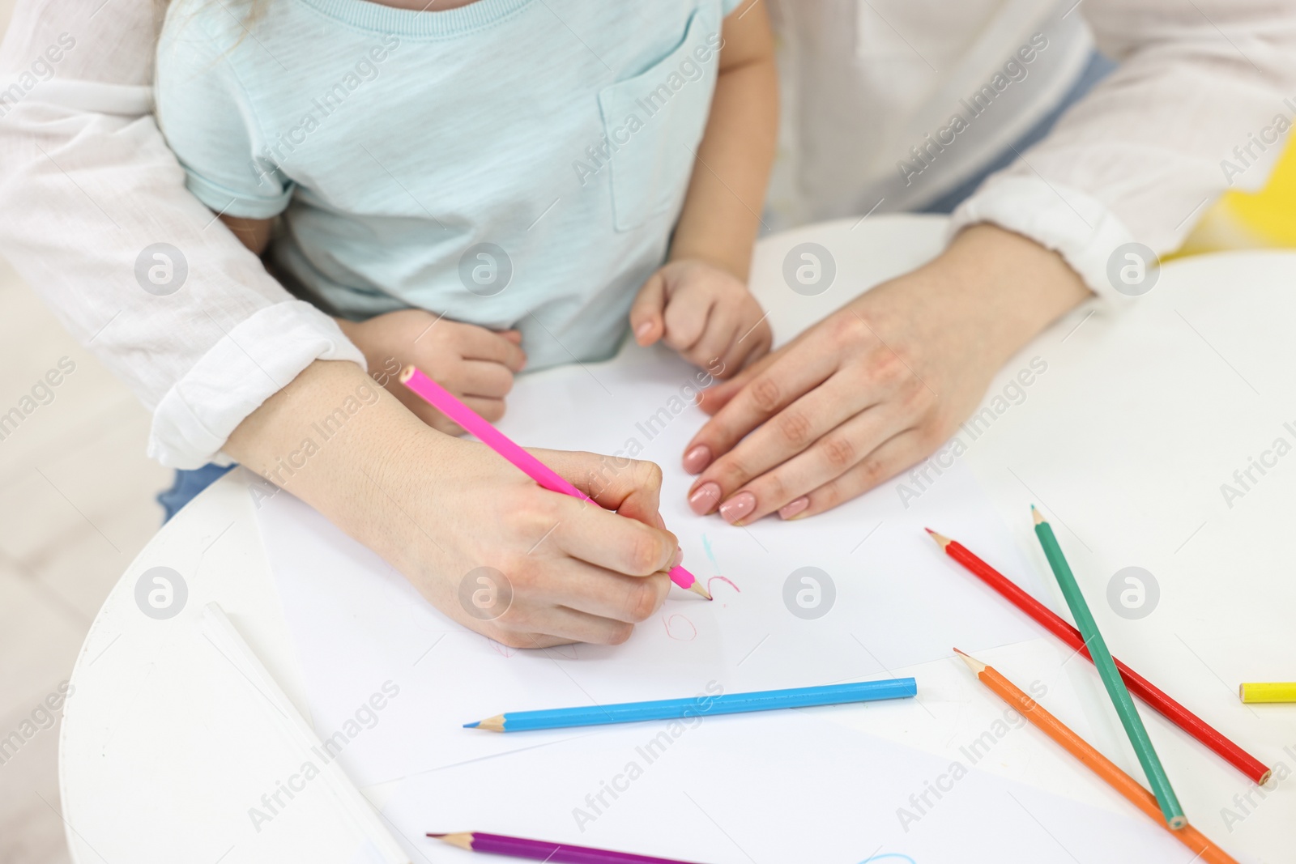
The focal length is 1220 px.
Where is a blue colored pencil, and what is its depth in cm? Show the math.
Position in the image: (697, 705)
Edge pixels: (464, 725), (915, 686)
Size in pixels = √((915 − 464)² + (725 − 686)²) = 453 px
Actual size ≈ 17.3 cm
Depth = focal length × actual size ÷ size in pixels = 1220 × 17.3 ÷ 453 = 46.6 cm
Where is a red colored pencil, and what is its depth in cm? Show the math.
Position in the image: (1127, 671)
Edge pixels: (927, 529), (1267, 777)
Size in pixels = √((1267 − 927)² + (777 − 529)²) = 421 px
Actual size ≈ 16.2 cm
Depth = focal length × actual size ÷ size in pixels = 1220 × 16.2 ÷ 421 = 46.9 cm
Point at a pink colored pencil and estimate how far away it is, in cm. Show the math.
Position in the image: (513, 453)
Edge pixels: (401, 371), (708, 596)
Size in pixels = √((708 − 401)² + (596 − 371)²) = 381 px
Actual size ≈ 14.2 cm
Depth = focal length × actual size ÷ size in pixels = 1220 × 14.2 ÷ 381 = 45.5 cm
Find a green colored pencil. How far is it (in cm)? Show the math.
Position in the image: (1108, 675)
Edge pixels: (1033, 504), (1178, 828)
Size in pixels = √((1178 − 1033)² + (828 − 504)²) = 355 px
Actual size ≈ 13.4 cm
Depth = focal length × actual size ÷ size in pixels = 1220 × 13.4 ÷ 355 = 46.1 cm
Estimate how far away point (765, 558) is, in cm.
52.8
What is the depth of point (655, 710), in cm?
46.5
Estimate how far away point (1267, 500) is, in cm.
54.4
